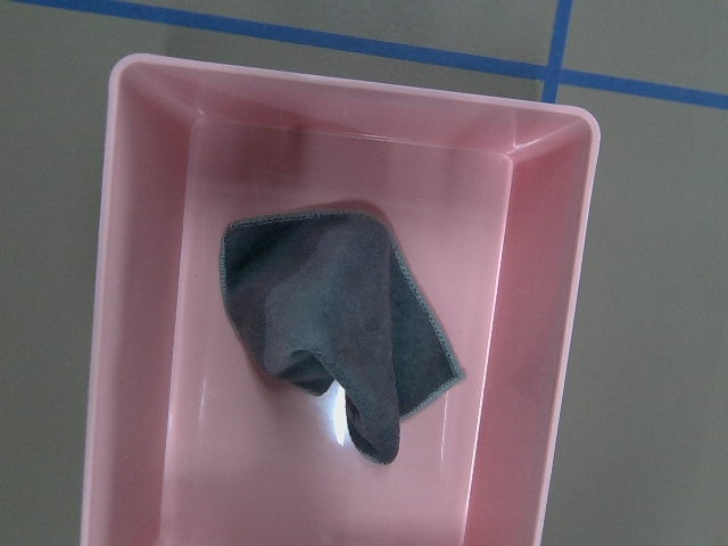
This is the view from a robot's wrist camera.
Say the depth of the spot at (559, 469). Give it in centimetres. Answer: around 39.7 centimetres
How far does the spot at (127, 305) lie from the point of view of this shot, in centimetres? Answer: around 29.6 centimetres
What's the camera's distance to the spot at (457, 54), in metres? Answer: around 0.364 metres
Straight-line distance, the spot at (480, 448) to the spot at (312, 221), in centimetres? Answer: around 20.5 centimetres
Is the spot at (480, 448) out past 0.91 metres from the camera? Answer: no
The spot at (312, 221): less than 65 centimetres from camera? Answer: yes
